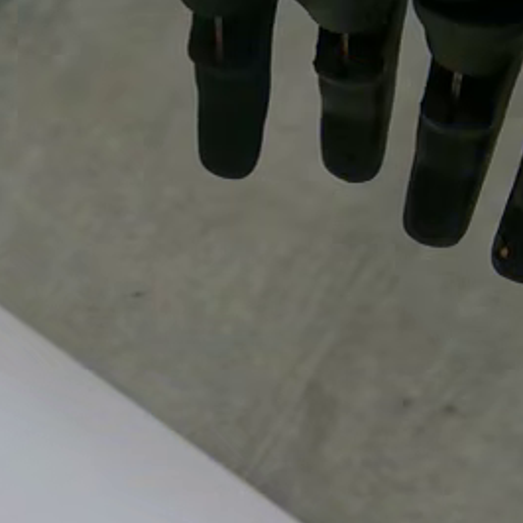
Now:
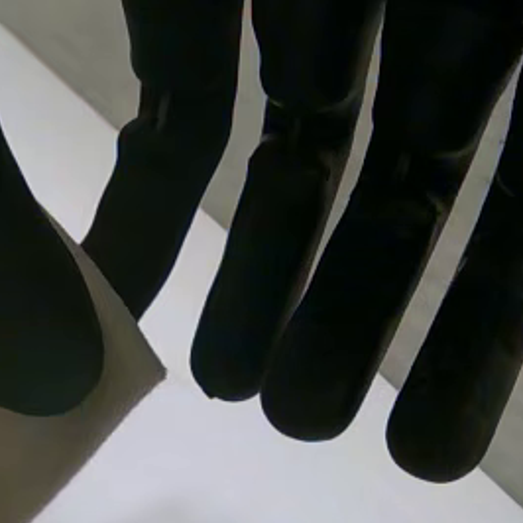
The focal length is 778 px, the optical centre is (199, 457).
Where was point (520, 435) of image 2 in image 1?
out of view
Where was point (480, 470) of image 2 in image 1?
out of view
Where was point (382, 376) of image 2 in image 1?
out of view
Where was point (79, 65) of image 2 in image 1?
[77, 338]
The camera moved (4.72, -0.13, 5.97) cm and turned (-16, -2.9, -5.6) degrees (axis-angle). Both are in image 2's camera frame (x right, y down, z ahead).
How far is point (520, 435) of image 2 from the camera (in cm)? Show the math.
In image 1: out of view, so can't triangulate
Depth by eye ≈ 61.4 cm
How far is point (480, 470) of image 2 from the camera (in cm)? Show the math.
In image 1: out of view, so can't triangulate
Depth by eye ≈ 62.9 cm
